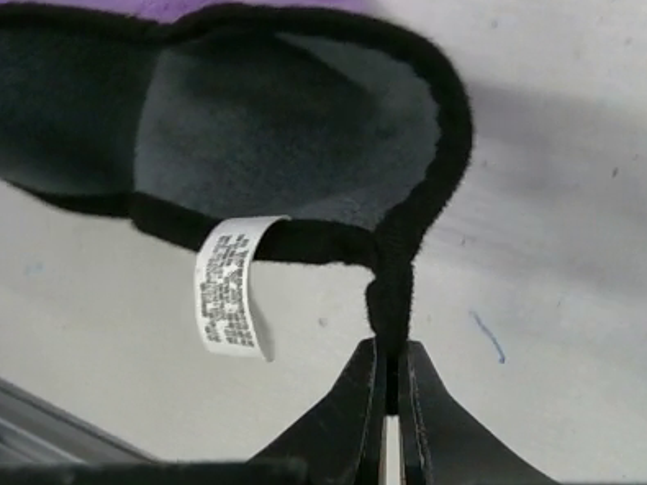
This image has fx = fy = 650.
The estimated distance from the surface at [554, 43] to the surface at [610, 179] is 5.0 centimetres.
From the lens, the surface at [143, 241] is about 32.6 centimetres away.
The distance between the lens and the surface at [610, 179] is 21.2 centimetres.
